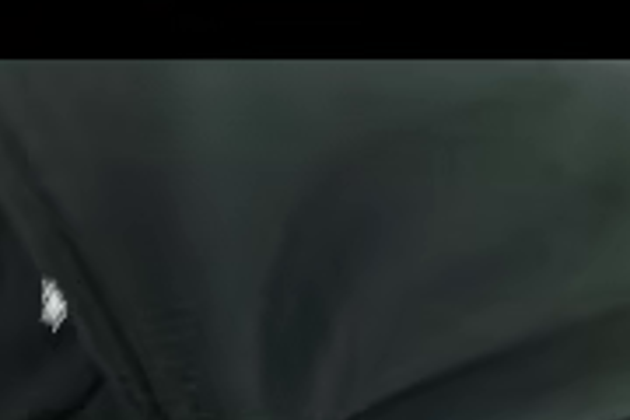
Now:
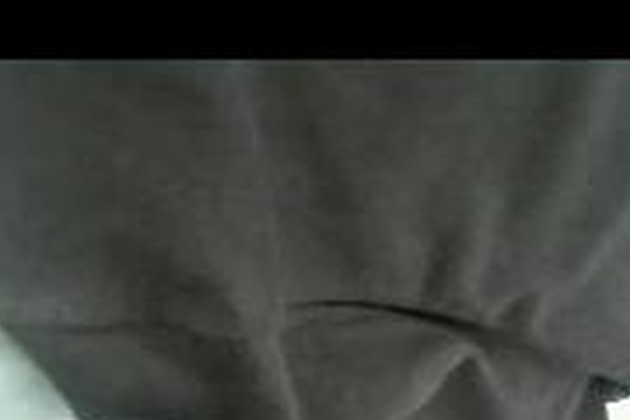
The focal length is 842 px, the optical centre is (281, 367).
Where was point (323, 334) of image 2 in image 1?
out of view
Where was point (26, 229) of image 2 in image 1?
out of view
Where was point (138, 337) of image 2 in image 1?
out of view
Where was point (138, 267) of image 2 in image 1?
out of view
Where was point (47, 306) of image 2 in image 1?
out of view
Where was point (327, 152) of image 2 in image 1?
out of view
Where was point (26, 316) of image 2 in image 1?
out of view
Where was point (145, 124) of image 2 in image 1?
out of view
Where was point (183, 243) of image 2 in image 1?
out of view
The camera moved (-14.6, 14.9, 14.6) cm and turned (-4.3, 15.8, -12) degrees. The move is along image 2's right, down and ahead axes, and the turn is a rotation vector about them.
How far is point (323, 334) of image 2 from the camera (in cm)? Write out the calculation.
In image 1: out of view, so can't triangulate
Depth by eye ≈ 18.8 cm
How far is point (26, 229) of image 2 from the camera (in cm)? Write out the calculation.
In image 1: out of view, so can't triangulate
Depth by eye ≈ 13.0 cm
